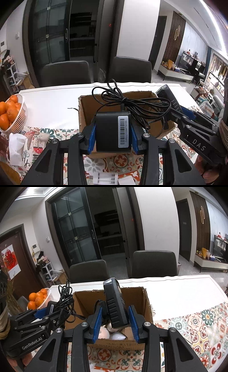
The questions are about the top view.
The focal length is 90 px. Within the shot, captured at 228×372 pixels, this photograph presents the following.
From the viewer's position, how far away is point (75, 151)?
2.17 inches

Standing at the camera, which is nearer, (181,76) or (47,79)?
(47,79)

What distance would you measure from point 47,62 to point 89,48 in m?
1.90

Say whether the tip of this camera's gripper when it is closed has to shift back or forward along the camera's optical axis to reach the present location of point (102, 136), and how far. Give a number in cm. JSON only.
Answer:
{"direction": "back", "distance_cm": 4.0}

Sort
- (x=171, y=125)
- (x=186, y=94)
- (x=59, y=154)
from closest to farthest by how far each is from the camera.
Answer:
(x=59, y=154), (x=171, y=125), (x=186, y=94)

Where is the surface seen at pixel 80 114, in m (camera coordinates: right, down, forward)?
(-0.070, 0.038, 0.177)

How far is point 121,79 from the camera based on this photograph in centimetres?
72.1

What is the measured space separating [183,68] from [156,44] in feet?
4.58

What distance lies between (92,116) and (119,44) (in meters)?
1.17

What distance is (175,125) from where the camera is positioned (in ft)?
0.59

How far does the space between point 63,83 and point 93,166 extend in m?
0.52

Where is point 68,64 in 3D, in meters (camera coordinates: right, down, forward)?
(-0.293, -0.213, 0.495)

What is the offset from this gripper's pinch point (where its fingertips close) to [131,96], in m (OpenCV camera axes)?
(0.057, -0.036, 0.134)

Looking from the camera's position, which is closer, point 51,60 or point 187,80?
point 51,60

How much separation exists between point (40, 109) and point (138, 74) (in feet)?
2.48

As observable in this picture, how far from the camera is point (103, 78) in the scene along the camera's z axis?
170.1 centimetres

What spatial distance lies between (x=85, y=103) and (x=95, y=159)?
18.5cm

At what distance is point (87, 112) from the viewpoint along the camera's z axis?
10.54 inches

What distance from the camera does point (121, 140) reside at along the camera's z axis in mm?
87

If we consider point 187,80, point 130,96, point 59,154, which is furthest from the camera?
point 187,80

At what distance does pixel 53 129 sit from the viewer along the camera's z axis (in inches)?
10.84

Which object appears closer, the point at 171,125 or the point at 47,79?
the point at 171,125

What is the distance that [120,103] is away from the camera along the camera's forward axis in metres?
0.12

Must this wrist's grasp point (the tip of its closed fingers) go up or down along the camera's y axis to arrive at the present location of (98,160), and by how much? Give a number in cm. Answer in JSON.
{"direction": "down", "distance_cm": 17.1}

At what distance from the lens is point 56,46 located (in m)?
0.96

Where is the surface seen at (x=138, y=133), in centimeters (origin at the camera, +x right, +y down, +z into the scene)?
(2.5, 3.7, 7.9)

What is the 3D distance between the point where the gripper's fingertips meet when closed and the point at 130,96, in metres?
0.15
